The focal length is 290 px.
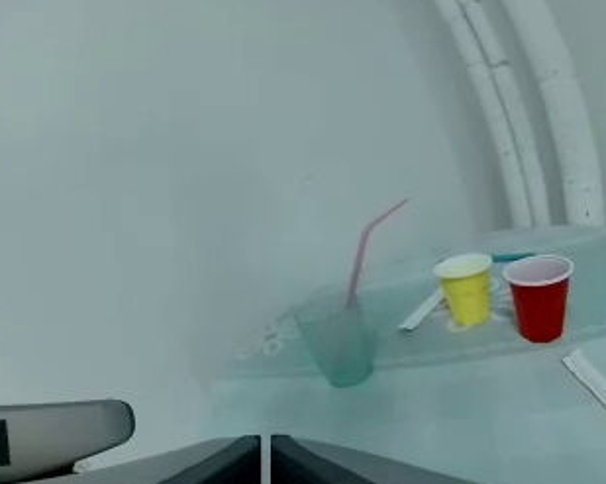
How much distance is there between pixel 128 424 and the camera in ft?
0.383

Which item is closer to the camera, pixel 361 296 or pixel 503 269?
pixel 503 269

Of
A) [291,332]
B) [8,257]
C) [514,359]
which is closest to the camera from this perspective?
[514,359]

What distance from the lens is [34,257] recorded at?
2.423 ft

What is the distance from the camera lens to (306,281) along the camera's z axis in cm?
89.2

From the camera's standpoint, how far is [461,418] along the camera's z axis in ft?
0.732

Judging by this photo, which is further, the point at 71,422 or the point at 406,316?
the point at 406,316

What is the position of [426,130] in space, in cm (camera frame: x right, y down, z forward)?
(39.8, -36.5, 93.4)

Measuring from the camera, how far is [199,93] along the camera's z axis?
0.826m

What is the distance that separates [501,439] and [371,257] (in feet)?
2.448

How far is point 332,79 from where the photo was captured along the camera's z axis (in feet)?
2.917

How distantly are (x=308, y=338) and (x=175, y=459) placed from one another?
0.255m

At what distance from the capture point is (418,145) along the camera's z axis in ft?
3.059

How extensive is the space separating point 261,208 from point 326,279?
0.942 feet

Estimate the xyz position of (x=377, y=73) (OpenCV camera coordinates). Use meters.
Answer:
(0.242, -0.538, 0.908)

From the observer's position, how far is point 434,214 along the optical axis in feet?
3.099

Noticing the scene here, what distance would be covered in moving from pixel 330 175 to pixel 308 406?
707mm

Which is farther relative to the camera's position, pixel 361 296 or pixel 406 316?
pixel 361 296

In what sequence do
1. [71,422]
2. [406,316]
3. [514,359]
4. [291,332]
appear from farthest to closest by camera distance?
[291,332] > [406,316] > [514,359] > [71,422]

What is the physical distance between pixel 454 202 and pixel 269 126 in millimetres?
630

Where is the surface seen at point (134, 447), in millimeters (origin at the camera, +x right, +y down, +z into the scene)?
(-596, 727, 795)

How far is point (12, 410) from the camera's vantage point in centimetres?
7.3

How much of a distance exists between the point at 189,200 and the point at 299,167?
1.103 feet
